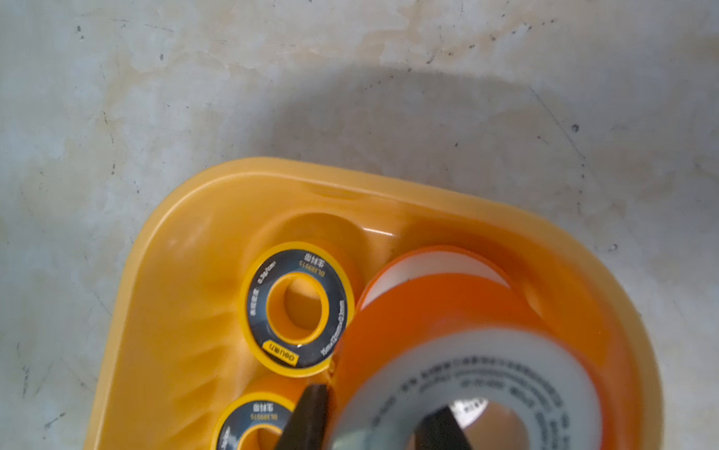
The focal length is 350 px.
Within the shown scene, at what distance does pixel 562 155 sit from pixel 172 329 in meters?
0.178

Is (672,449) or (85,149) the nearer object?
(672,449)

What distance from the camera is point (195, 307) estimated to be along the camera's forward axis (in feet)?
0.486

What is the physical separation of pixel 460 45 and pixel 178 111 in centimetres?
15.3

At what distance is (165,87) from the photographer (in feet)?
0.631

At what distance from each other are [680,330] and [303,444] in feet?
0.535

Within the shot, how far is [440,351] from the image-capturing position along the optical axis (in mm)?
70

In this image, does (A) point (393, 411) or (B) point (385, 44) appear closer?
(A) point (393, 411)

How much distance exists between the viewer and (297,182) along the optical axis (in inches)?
4.34

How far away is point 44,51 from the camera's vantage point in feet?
0.682

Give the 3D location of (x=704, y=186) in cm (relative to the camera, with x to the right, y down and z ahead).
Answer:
(14.5, -1.5, 14.7)

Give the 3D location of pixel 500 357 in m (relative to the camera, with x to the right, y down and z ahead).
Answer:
(0.028, 0.024, 0.071)

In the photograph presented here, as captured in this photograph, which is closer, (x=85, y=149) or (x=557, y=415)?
(x=557, y=415)

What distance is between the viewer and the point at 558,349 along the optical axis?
0.235 feet

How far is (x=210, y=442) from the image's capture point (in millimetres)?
161

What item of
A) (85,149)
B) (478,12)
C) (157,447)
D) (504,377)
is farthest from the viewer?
(85,149)

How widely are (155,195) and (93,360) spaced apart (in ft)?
0.304

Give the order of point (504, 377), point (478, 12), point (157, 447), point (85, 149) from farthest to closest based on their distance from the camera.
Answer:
1. point (85, 149)
2. point (478, 12)
3. point (157, 447)
4. point (504, 377)

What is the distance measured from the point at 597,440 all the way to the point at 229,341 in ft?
0.481

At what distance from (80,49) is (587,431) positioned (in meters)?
0.286

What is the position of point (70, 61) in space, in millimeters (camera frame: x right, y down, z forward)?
(-173, -92, 204)

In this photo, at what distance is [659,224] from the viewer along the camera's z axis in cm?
15.0

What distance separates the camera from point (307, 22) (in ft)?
0.584
